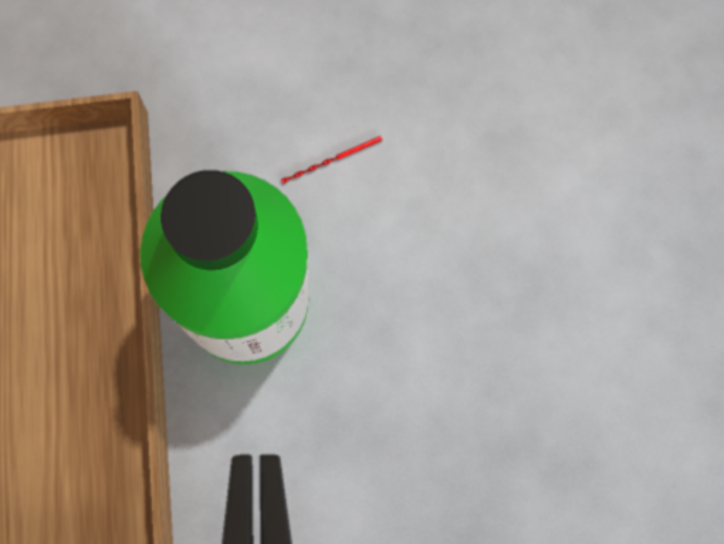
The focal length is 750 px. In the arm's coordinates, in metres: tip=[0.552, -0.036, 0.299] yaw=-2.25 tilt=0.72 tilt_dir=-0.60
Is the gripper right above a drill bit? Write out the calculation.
Drill bit: pixel (338, 156)
Going straight down, the gripper lands at: (290, 460)
Offset right in the picture ≈ 0.029 m
Offset up in the picture ≈ 0.149 m
Picture right, in the arm's axes = (cos(yaw), sin(yaw)) = (cos(-2.25), sin(-2.25)) = (-0.628, -0.778)
Picture up, in the arm's axes = (-sin(yaw), cos(yaw)) = (0.778, -0.628)
Move = offset right * picture right + offset up * picture up = 0.029 * (-0.628, -0.778) + 0.149 * (0.778, -0.628) = (0.098, -0.116) m
Goal = tip + move = (0.552, -0.036) + (0.098, -0.116) = (0.650, -0.152) m
Distance to move = sqrt(0.098^2 + (-0.116)^2) = 0.152 m
Lined up (within 0.02 m)? 0.152 >= 0.02, so no
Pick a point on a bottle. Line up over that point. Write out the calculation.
Bottle: pixel (229, 264)
Going straight down, the gripper lands at: (290, 460)
Offset right in the picture ≈ -0.014 m
Offset up in the picture ≈ 0.062 m
Picture right, in the arm's axes = (cos(yaw), sin(yaw)) = (cos(-2.25), sin(-2.25)) = (-0.628, -0.778)
Picture up, in the arm's axes = (-sin(yaw), cos(yaw)) = (0.778, -0.628)
Move = offset right * picture right + offset up * picture up = -0.014 * (-0.628, -0.778) + 0.062 * (0.778, -0.628) = (0.057, -0.028) m
Goal = tip + move = (0.552, -0.036) + (0.057, -0.028) = (0.609, -0.064) m
Distance to move = sqrt(0.057^2 + (-0.028)^2) = 0.064 m
Lined up before moving (within 0.02 m)? 0.064 >= 0.02, so no
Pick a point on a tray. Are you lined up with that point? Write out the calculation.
Tray: pixel (0, 388)
Going straight down, the gripper lands at: (290, 460)
Offset right in the picture ≈ -0.138 m
Offset up in the picture ≈ 0.035 m
Picture right, in the arm's axes = (cos(yaw), sin(yaw)) = (cos(-2.25), sin(-2.25)) = (-0.628, -0.778)
Picture up, in the arm's axes = (-sin(yaw), cos(yaw)) = (0.778, -0.628)
Move = offset right * picture right + offset up * picture up = -0.138 * (-0.628, -0.778) + 0.035 * (0.778, -0.628) = (0.114, 0.085) m
Goal = tip + move = (0.552, -0.036) + (0.114, 0.085) = (0.666, 0.049) m
Distance to move = sqrt(0.114^2 + 0.085^2) = 0.142 m
Lined up (within 0.02 m)? 0.142 >= 0.02, so no
